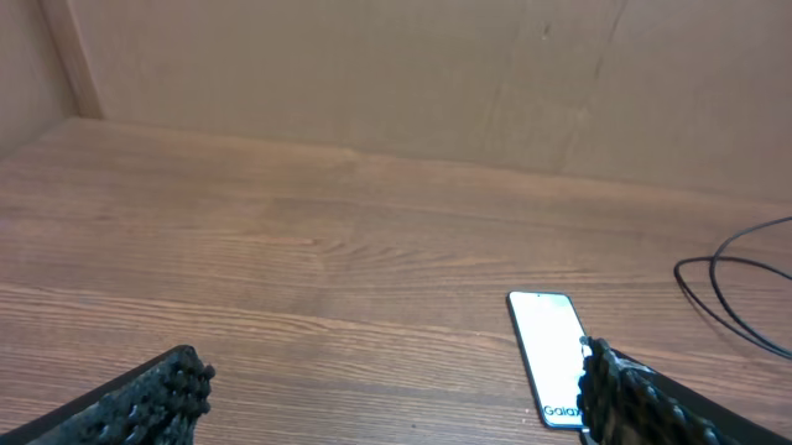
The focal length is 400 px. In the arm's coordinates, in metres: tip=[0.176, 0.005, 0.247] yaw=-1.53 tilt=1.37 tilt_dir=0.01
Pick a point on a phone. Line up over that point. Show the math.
Phone: pixel (548, 328)
Going straight down, the gripper lands: below the image
Error right in the image ≈ 0.204 m
Error up in the image ≈ 0.223 m
Image right, in the arm's axes = (cos(yaw), sin(yaw)) = (cos(-1.53), sin(-1.53)) = (0.041, -0.999)
Image up, in the arm's axes = (-sin(yaw), cos(yaw)) = (0.999, 0.041)
Move = error right · image right + error up · image up = 0.204 · (0.041, -0.999) + 0.223 · (0.999, 0.041) = (0.231, -0.195) m
New position = tip + move = (0.176, 0.005) + (0.231, -0.195) = (0.407, -0.190) m
Length of the move = √(0.231² + (-0.195)²) = 0.302 m
Lined up already (within 0.02 m)? 0.302 ≥ 0.02, so no
